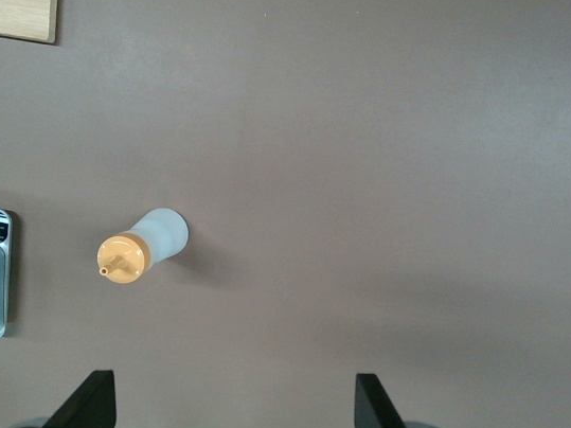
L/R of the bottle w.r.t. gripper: left
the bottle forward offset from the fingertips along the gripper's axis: 33.2 cm
